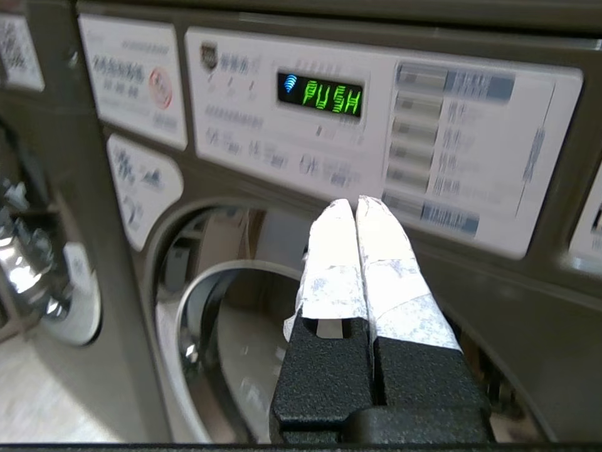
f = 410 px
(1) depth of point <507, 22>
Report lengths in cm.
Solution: It's 21.6 cm away.
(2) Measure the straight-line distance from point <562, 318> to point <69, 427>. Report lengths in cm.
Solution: Looks like 125.1 cm.
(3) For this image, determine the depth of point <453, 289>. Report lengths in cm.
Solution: It's roughly 29.7 cm from the lens.
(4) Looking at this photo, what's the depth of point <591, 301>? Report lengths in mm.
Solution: I'd estimate 245 mm.
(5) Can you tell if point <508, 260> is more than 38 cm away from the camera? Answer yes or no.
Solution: No.
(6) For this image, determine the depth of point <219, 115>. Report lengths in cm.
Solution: It's about 36.2 cm away.
